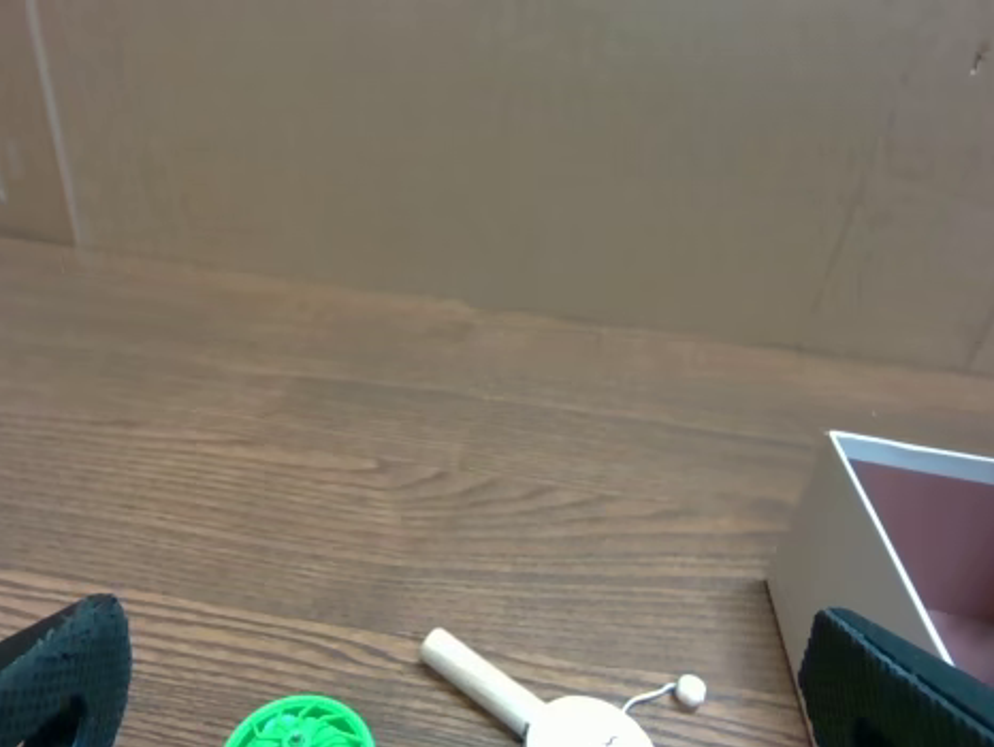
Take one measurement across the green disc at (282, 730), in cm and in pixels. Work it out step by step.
Actual size ≈ 4.4 cm
Edges: (235, 730), (367, 730)
Apparent size = 367 - 235 = 132 px
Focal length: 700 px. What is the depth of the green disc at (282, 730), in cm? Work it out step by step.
Distance from the camera = focal length · actual size / apparent size = 700 · 4.4 / 132 = 23.3 cm
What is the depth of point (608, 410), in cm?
48.7
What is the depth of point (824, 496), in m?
0.304
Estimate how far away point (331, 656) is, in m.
0.288
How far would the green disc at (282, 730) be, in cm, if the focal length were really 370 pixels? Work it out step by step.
Distance from the camera = focal length · actual size / apparent size = 370 · 4.4 / 132 = 12.3 cm
